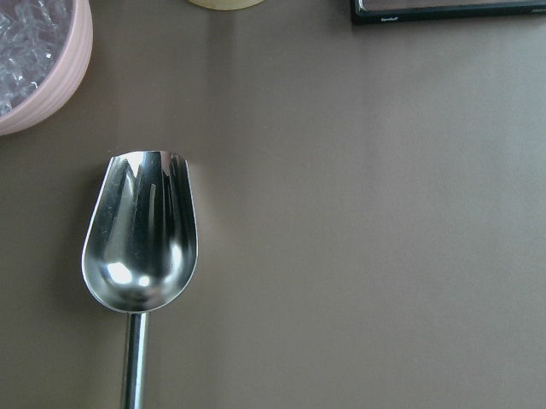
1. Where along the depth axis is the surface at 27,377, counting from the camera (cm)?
36.9
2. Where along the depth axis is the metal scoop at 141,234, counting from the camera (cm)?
35.5
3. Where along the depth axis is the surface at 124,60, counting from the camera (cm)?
38.8
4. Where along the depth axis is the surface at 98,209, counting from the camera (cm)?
34.9
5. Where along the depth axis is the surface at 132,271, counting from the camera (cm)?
35.1
